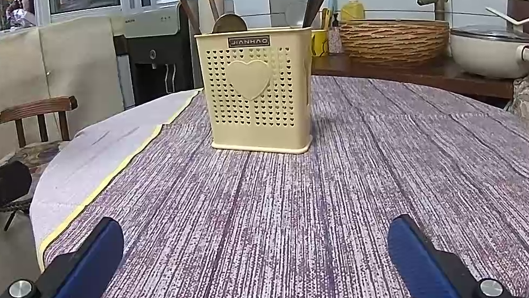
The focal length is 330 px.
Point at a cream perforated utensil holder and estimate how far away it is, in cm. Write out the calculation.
Location: (255, 71)
Edge pixels: (205, 90), (309, 90)
Apparent size = 309 - 205 = 104 px
Actual size ≈ 13.3 cm
Distance from the camera = focal length × actual size / apparent size = 330 × 13.3 / 104 = 42.2 cm
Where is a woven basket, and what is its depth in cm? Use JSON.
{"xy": [369, 40], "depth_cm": 90.8}
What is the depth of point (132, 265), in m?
0.228
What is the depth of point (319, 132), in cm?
46.7
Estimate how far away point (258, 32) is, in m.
0.374
